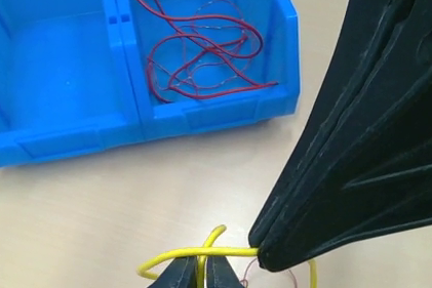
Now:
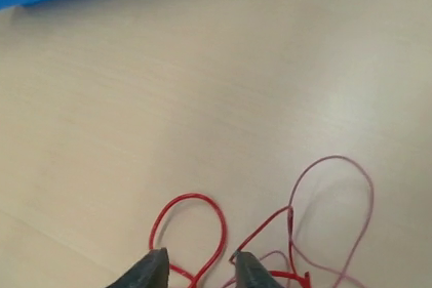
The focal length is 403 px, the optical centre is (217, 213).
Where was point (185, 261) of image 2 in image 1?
out of view
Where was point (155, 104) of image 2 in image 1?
[123, 234]
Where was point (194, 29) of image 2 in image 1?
[149, 186]
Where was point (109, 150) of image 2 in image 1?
[88, 267]
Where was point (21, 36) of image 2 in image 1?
[10, 184]
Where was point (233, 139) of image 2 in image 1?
hidden
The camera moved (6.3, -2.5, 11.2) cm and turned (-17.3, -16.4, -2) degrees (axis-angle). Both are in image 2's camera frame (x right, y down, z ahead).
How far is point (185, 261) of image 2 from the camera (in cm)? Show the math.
Same point in image 1: out of view, so can't triangulate
Depth by eye ~ 23.8 cm
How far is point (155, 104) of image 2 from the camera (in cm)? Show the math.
Same point in image 1: (123, 234)
Lens distortion: small
With the camera's turn undone = (123, 234) rotated by (17.3, 16.4, 2) degrees = (241, 109)
Disparity in x = 241 - 155 = 86 px
Pixels from centre = 241 - 217 = 24 px
Depth = (focal length * move right - pixels from centre * move ahead) / disparity = (403 * 6.3 - 24 * 11.2) / 86 = (2538.9 - 268.8) / 86 = 2270.1 / 86 = 26.4 cm
